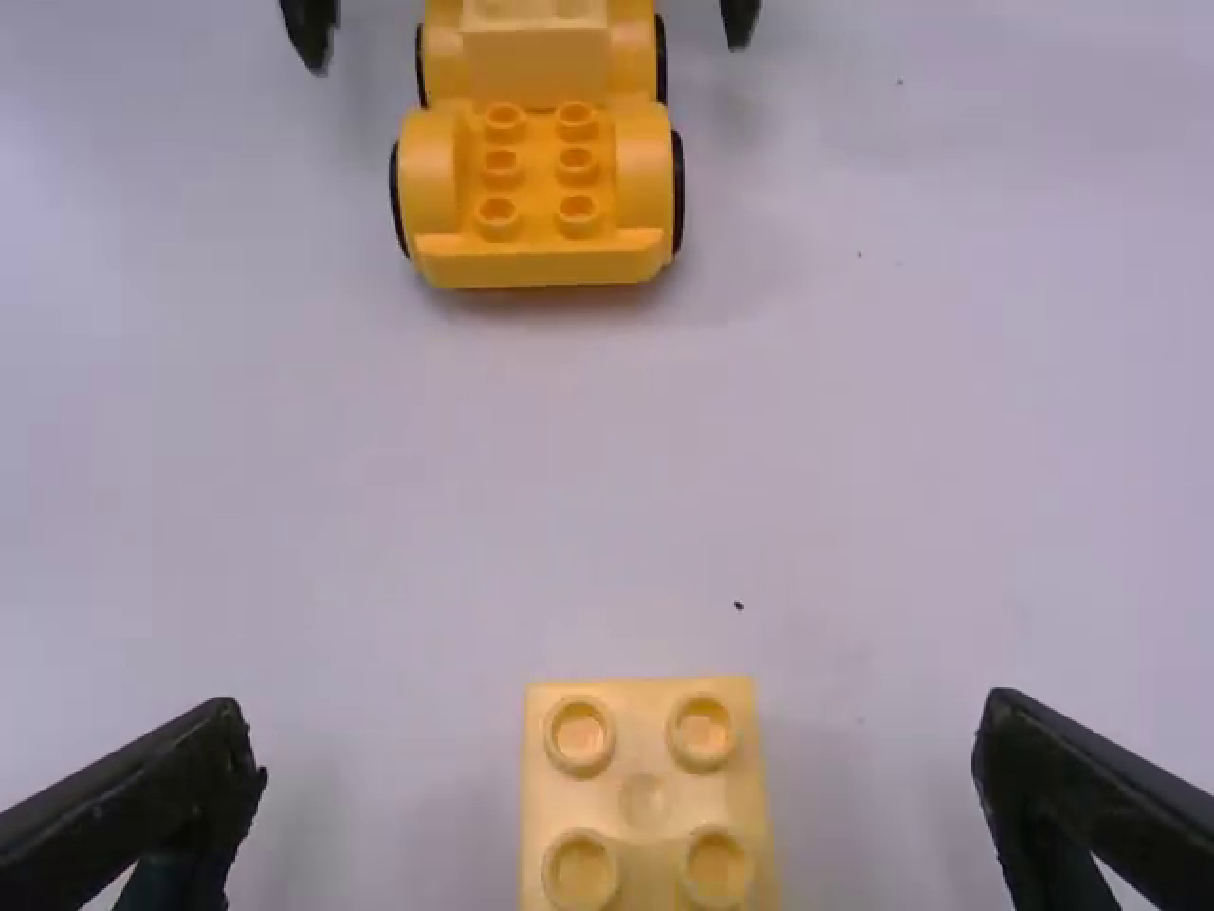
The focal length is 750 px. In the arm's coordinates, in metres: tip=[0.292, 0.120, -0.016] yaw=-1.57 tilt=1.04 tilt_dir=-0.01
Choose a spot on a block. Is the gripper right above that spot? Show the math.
Block: pixel (645, 807)
Spot straight below the gripper: (614, 744)
Offset right in the image: about 0.004 m
Offset up in the image: about -0.008 m
Image right, in the arm's axes = (cos(yaw), sin(yaw)) = (cos(-1.57), sin(-1.57)) = (0.001, -1.000)
Image up, in the arm's axes = (-sin(yaw), cos(yaw)) = (1.000, 0.001)
Move = offset right * image right + offset up * image up = 0.004 * (0.001, -1.000) + (-0.008) * (1.000, 0.001) = (-0.008, -0.004) m
Goal = tip + move = (0.292, 0.120) + (-0.008, -0.004) = (0.284, 0.116) m
Distance to move = sqrt((-0.008)^2 + (-0.004)^2) = 0.009 m
Lined up (within 0.02 m)? 0.009 < 0.02, so yes
